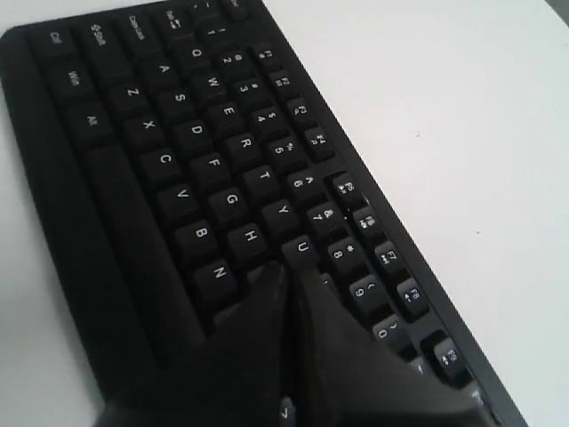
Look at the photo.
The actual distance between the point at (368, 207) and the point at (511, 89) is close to 190 millimetres.
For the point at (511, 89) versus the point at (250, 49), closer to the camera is the point at (250, 49).
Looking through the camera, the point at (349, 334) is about 79 millimetres away.
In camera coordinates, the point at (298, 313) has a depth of 93 millimetres.
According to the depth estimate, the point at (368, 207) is 212 millimetres from the camera.
